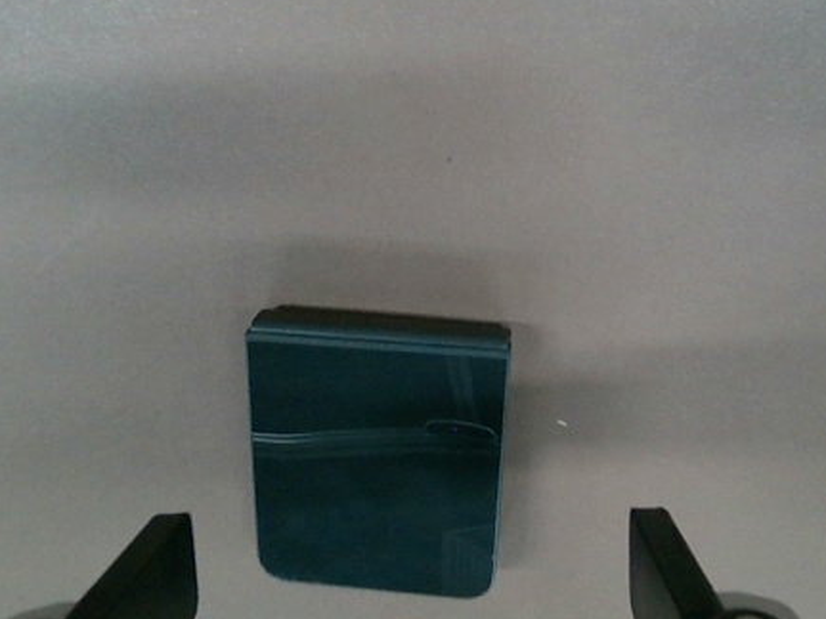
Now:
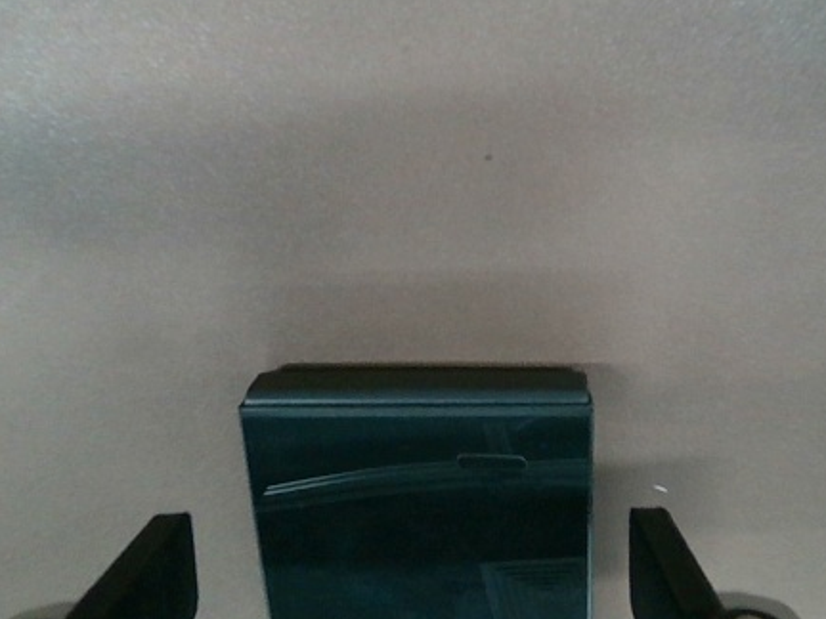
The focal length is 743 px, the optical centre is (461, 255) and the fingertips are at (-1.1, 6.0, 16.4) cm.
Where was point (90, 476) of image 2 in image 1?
[120, 381]
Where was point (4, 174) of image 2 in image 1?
[73, 134]
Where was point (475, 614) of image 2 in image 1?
[412, 504]
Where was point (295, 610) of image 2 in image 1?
[275, 494]
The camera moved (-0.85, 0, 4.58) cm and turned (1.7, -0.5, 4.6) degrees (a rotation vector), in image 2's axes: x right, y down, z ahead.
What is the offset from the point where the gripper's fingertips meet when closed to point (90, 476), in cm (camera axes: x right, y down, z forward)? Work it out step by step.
In image 1: (120, 381)
Lens distortion: small
Without the rotation = (120, 381) rotated by (-1.7, 0.5, -4.6) degrees = (138, 430)
Parallax in x = 138 − 90 = 48 px
Pixels from centre = 138 − 461 = -323 px
Depth = (focal length × move right − pixels from centre × move ahead) / parallax = (743 × (-0.85) − (-323) × 4.58) / 48 = (-631.55 − (-1479.34)) / 48 = 847.79 / 48 = 17.7 cm
Right of the camera = (x − centre x) × depth / focal length = (90 − 461) × 17.7 / 743 = -8.8 cm
Down from the camera = (y − centre y) × depth / focal length = (476 − 255) × 17.7 / 743 = 5.3 cm
Offset = (right, down, depth) − fingertips = (-8.8, 5.3, 17.7) − (-1.1, 6.0, 16.4) = (-7.7, -0.7, 1.3) cm
Between the fingers? no
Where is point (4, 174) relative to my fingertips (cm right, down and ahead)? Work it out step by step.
In image 1: (73, 134)
Lens distortion: small
Without the rotation = (73, 134) rotated by (-1.7, 0.5, -4.6) degrees = (75, 188)
Parallax in x = 75 − 4 = 71 px
Pixels from centre = 75 − 461 = -386 px
Depth = (focal length × move right − pixels from centre × move ahead) / parallax = (743 × (-0.85) − (-386) × 4.58) / 71 = (-631.55 − (-1767.88)) / 71 = 1136.33 / 71 = 16.0 cm
Right of the camera = (x − centre x) × depth / focal length = (4 − 461) × 16.0 / 743 = -9.8 cm
Down from the camera = (y − centre y) × depth / focal length = (174 − 255) × 16.0 / 743 = -1.7 cm
Offset = (right, down, depth) − fingertips = (-9.8, -1.7, 16.0) − (-1.1, 6.0, 16.4) = (-8.7, -7.7, -0.4) cm
Between the fingers? no
